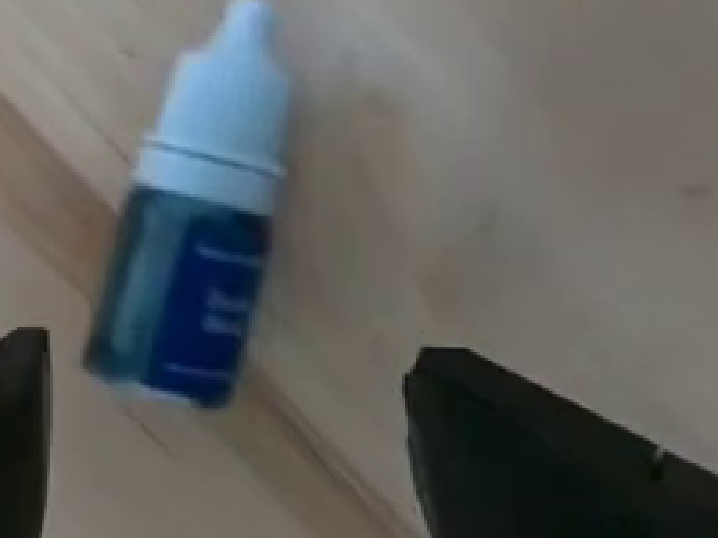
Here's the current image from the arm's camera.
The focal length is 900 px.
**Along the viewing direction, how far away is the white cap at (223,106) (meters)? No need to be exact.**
0.10 m

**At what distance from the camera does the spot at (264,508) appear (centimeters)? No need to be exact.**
12 cm

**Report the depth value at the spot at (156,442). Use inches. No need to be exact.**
5 in

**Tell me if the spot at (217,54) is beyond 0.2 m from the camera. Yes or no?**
no

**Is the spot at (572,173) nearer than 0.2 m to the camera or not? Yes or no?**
yes

